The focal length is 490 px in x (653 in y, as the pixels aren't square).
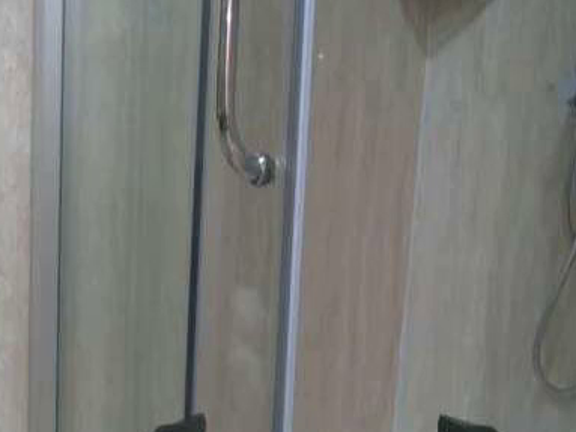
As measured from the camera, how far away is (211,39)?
1.275 ft

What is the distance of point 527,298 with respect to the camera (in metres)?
1.00

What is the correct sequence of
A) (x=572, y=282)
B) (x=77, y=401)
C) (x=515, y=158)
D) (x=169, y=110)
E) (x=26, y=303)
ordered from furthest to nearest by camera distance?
(x=515, y=158)
(x=572, y=282)
(x=26, y=303)
(x=77, y=401)
(x=169, y=110)

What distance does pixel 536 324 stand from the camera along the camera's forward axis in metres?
0.98

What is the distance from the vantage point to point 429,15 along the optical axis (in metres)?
1.20

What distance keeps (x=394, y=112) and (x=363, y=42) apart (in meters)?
0.15

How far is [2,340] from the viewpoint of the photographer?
0.67m

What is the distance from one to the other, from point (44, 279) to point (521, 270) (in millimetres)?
886

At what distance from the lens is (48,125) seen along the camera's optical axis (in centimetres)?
65.9

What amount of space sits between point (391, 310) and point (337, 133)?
1.239ft

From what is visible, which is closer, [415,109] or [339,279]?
[339,279]

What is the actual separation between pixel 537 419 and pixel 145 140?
0.89 metres

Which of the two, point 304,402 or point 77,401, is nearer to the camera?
point 77,401

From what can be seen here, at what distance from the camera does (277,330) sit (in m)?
0.38

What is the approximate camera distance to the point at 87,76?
609mm

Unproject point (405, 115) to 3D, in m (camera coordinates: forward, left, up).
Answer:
(1.178, -0.279, 0.178)

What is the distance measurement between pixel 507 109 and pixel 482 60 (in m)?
0.11

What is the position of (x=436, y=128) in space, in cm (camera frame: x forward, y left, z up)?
(117.9, -35.6, 15.5)

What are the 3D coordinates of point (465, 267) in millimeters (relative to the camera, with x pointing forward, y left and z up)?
(1104, -404, -87)

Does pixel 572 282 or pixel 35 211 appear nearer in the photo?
pixel 35 211

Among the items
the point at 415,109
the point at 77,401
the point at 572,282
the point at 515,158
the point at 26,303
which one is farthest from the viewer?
the point at 415,109

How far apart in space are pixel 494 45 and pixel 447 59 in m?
0.11

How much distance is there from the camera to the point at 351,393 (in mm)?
1123
